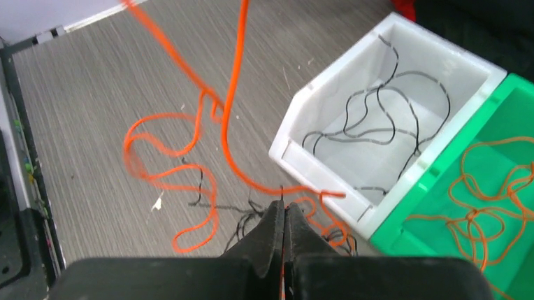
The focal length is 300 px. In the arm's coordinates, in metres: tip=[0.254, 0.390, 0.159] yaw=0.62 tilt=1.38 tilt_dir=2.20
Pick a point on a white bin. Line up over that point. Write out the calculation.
White bin: at (355, 168)
Going straight down, the gripper lands at: (291, 267)
Offset right in the image ≈ 0.067 m
Offset up in the image ≈ 0.095 m
Image right, in the arm's axes = (cos(yaw), sin(yaw)) = (cos(0.62), sin(0.62)) = (0.814, 0.581)
Image up, in the arm's axes = (-sin(yaw), cos(yaw)) = (-0.581, 0.814)
Move = offset right · image right + offset up · image up = 0.067 · (0.814, 0.581) + 0.095 · (-0.581, 0.814) = (-0.001, 0.116) m
Goal = tip + move = (0.254, 0.390) + (-0.001, 0.116) = (0.253, 0.506) m
Distance to move = √((-0.001)² + 0.116²) = 0.116 m
Lined up to begin with (within 0.02 m)? 0.116 ≥ 0.02, so no
